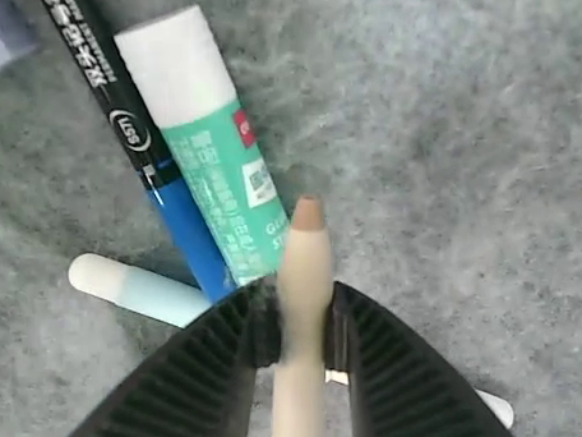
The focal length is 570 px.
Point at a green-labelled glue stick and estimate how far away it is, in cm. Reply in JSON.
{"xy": [171, 54], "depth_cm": 12.6}
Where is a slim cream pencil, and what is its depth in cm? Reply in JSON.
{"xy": [304, 275], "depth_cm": 11.9}
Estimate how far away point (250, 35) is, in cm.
13.9
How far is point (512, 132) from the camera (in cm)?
14.8
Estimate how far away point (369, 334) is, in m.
0.114
